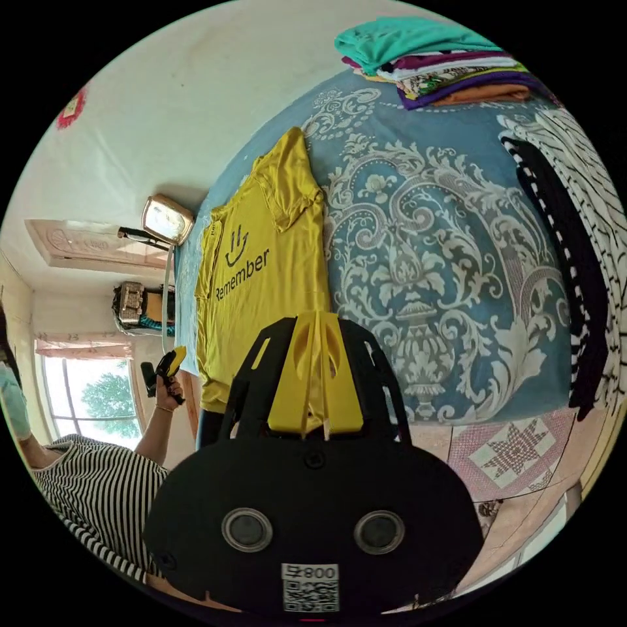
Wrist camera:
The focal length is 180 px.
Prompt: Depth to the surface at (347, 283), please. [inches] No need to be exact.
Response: 12 inches

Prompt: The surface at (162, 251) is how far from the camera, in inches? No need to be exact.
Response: 64 inches

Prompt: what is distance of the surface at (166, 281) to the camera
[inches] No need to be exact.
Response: 49 inches

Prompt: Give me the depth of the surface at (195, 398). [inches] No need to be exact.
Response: 128 inches

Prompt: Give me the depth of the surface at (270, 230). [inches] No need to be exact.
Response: 18 inches

